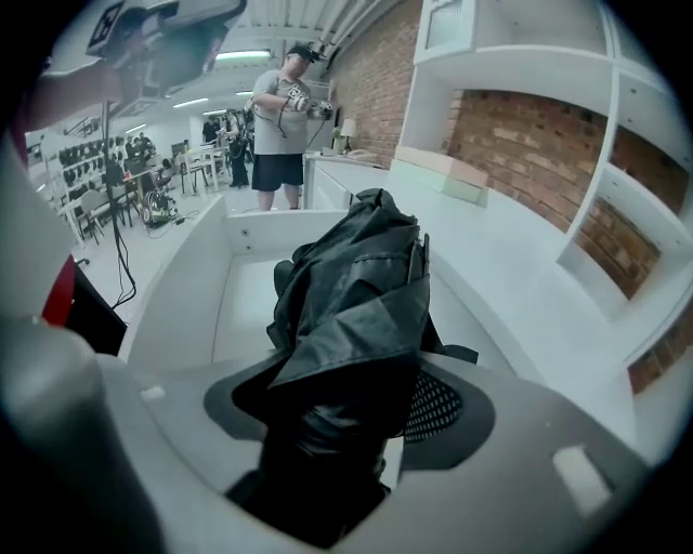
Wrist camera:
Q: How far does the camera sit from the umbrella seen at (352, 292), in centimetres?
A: roughly 8.8 centimetres
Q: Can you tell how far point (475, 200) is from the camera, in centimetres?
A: roughly 53.0 centimetres
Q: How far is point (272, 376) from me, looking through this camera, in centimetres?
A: roughly 7.1 centimetres
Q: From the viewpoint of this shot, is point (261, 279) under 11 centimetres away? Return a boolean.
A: false
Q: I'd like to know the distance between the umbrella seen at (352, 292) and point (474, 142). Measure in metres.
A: roughly 0.961 metres
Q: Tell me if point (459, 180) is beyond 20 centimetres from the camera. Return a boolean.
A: true
